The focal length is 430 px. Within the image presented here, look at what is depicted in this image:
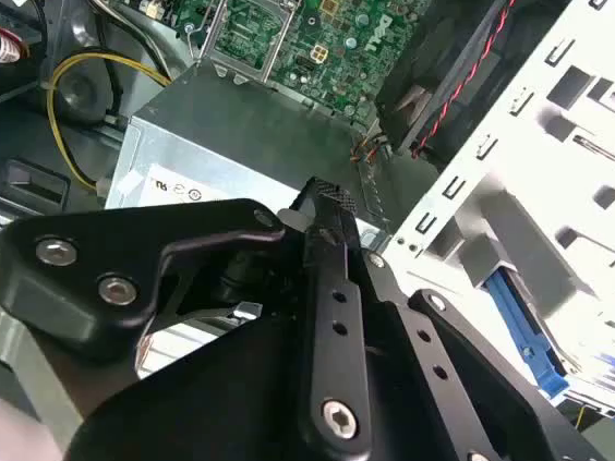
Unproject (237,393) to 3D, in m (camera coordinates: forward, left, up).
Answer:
(0.071, 0.012, -0.027)

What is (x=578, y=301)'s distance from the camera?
26.6 cm

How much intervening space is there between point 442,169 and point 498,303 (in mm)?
211

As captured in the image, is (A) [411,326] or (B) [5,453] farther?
(B) [5,453]

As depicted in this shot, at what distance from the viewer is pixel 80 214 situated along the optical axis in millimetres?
85

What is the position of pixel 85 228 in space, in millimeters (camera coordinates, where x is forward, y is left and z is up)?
(82, 43, 0)

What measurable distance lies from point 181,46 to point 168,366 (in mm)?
308

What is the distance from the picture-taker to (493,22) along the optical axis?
17.2cm

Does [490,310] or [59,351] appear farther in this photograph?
[490,310]

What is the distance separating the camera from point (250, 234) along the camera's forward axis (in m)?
0.11

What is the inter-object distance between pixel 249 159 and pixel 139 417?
0.564ft

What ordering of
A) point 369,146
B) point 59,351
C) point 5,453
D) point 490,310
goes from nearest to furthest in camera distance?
point 59,351 → point 369,146 → point 5,453 → point 490,310

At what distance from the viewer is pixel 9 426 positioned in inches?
14.63

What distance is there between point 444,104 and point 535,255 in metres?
0.18

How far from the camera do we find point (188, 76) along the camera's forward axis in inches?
10.70

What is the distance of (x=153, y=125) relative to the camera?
0.20 metres

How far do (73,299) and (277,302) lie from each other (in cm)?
5.6

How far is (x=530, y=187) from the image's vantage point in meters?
0.38

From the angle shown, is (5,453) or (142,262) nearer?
(142,262)

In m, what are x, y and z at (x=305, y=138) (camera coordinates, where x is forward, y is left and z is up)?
(0.283, 0.001, 0.060)

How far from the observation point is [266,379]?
3.02 inches

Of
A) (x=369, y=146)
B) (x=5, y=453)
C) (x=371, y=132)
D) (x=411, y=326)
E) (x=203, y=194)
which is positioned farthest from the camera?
(x=5, y=453)

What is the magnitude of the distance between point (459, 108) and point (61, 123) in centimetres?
31.3
